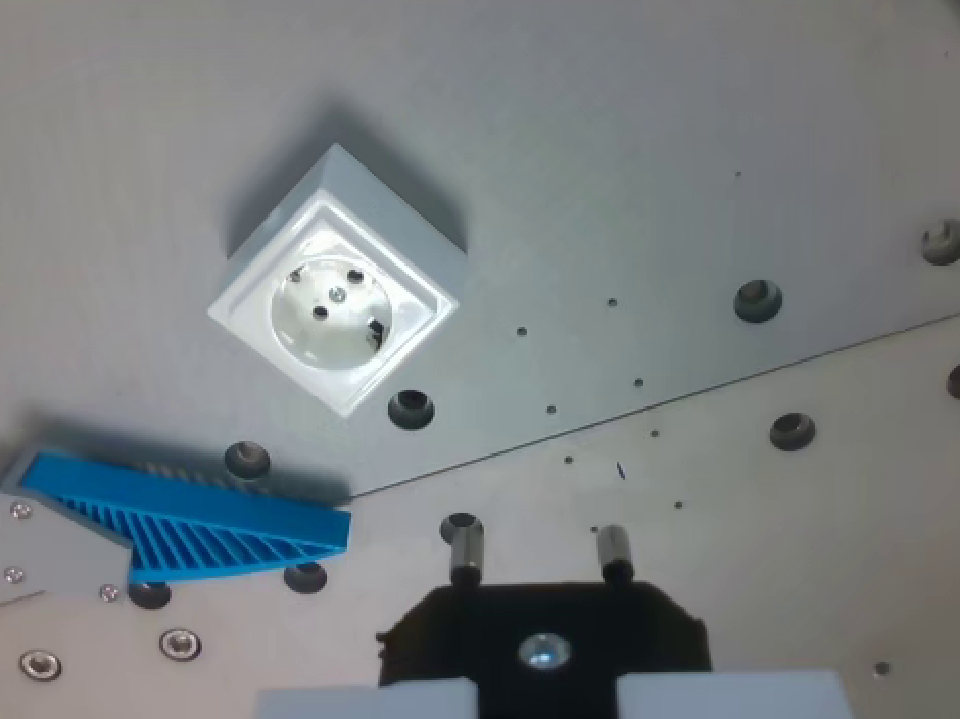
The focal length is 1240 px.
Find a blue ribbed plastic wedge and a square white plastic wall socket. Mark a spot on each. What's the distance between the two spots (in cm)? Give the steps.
Blue ribbed plastic wedge: at (193, 532), depth ≈ 47.8 cm
Square white plastic wall socket: at (346, 276), depth ≈ 42.2 cm
Difference across the image ≈ 11.3 cm
Depth difference = 47.8 − 42.2 = 5.6 cm
Total distance = √(difference across the image² + depth difference²) = √(11.3² + 5.6²) = 12.6 cm
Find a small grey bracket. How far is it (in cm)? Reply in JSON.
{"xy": [66, 556], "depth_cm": 47.1}
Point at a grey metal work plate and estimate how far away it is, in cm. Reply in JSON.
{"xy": [660, 88], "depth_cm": 42.7}
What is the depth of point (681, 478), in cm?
50.7
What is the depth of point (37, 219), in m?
0.445
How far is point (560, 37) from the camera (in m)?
0.417
